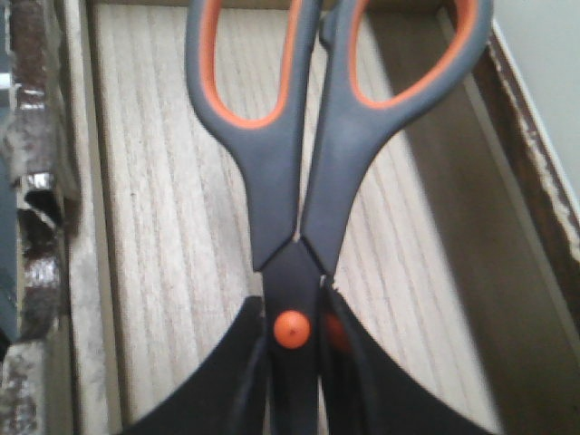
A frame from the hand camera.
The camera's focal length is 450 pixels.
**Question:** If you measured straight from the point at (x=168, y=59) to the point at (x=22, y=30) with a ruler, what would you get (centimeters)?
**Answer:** 10cm

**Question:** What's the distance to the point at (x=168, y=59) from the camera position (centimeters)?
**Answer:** 23cm

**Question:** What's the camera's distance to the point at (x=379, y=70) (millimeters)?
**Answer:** 272mm

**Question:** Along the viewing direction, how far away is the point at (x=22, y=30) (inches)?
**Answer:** 5in

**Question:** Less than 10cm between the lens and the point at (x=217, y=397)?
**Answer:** yes

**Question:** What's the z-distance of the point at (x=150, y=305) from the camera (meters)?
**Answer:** 0.18m

